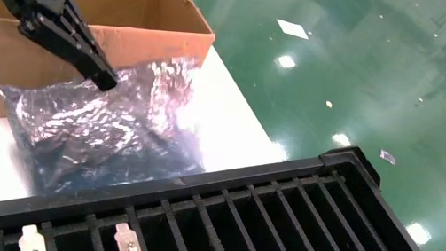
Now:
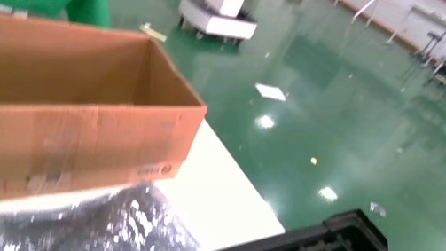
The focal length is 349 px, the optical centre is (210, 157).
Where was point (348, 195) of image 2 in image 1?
[361, 142]
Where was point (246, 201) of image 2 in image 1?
[249, 134]
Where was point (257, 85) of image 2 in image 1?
[279, 21]
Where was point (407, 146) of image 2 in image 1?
[430, 97]
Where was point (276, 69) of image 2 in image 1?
[302, 4]
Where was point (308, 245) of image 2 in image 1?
[301, 177]
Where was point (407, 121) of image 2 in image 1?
[435, 69]
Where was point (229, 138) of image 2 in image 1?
[244, 75]
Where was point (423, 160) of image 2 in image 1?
[444, 111]
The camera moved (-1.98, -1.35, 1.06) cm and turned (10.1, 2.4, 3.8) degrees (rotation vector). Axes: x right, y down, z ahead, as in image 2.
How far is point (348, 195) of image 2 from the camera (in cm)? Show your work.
Same point in image 1: (361, 142)
Lens distortion: small
Corrected for the turn = (361, 142) rotated by (-10.1, -2.4, -3.8) degrees = (345, 194)
Parallax in x = 345 - 348 = -3 px, too small to triangulate
Depth by eye: about 223.4 cm
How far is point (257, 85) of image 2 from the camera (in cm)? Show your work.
Same point in image 1: (279, 21)
Lens distortion: small
Corrected for the turn = (279, 21) rotated by (-10.1, -2.4, -3.8) degrees = (254, 85)
Parallax in x = 254 - 257 = -3 px, too small to triangulate
Depth by eye: about 297.9 cm
